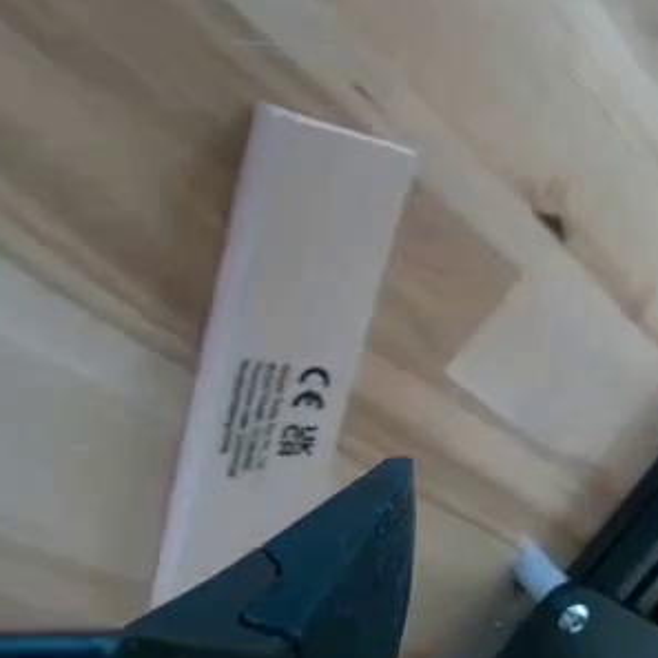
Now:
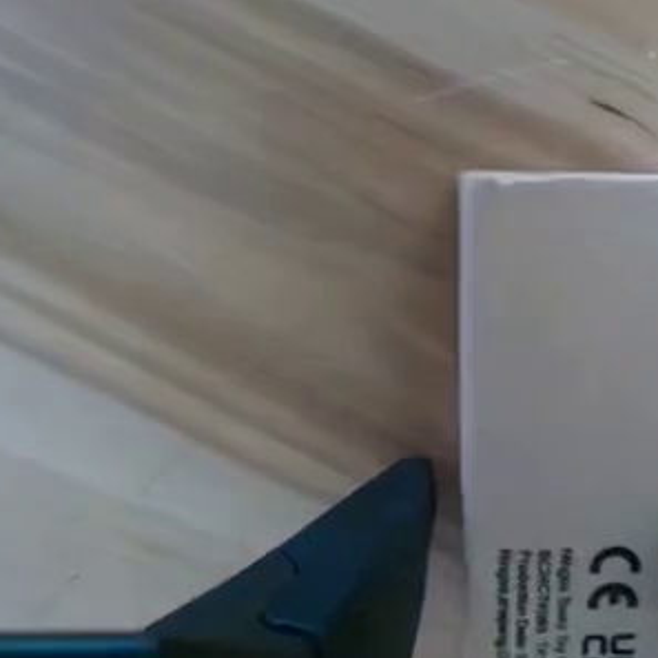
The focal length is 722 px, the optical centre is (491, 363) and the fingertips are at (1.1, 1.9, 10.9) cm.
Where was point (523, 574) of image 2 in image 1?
[254, 378]
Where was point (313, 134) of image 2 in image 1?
[158, 43]
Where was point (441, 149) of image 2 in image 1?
[246, 81]
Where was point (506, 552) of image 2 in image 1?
[246, 362]
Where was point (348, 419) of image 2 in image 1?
[130, 255]
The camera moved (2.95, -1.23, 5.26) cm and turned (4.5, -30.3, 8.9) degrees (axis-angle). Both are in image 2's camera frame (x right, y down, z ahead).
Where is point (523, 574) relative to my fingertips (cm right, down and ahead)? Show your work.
Same point in image 1: (254, 378)
Lens distortion: small
With the camera's turn undone = (254, 378) rotated by (-4.5, 30.3, -8.9) degrees = (654, 441)
Parallax in y = 441 − 574 = -133 px
Pixels from centre = 441 − 363 = 78 px
Depth = (focal length × move down − pixels from centre × move ahead) / parallax = (722 × (-1.23) − 78 × 5.26) / (-133) = (-888.06 − 410.28) / (-133) = -1298.34 / (-133) = 9.8 cm
Right of the camera = (x − centre x) × depth / focal length = (523 − 491) × 9.8 / 722 = 0.4 cm
Down from the camera = (y − centre y) × depth / focal length = (574 − 363) × 9.8 / 722 = 2.9 cm
Offset = (right, down, depth) − fingertips = (0.4, 2.9, 9.8) − (1.1, 1.9, 10.9) = (-0.7, 1.0, -1.1) cm
Would closing now pinch that exact spot? yes
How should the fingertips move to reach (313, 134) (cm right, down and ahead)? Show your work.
Same point in image 1: (158, 43)
Lens distortion: small
With the camera's turn undone = (158, 43) rotated by (-4.5, 30.3, -8.9) degrees = (528, 157)
Parallax in x = 528 − 313 = 215 px
Pixels from centre = 528 − 491 = 37 px
Depth = (focal length × move right − pixels from centre × move ahead) / parallax = (722 × 2.95 − 37 × 5.26) / 215 = (2129.9 − 194.62) / 215 = 1935.28 / 215 = 9.0 cm
Right of the camera = (x − centre x) × depth / focal length = (313 − 491) × 9.0 / 722 = -2.2 cm
Down from the camera = (y − centre y) × depth / focal length = (134 − 363) × 9.0 / 722 = -2.9 cm
Offset = (right, down, depth) − fingertips = (-2.2, -2.9, 9.0) − (1.1, 1.9, 10.9) = (-3.3, -4.8, -1.9) cm
Would closing now pinch that exact spot? no
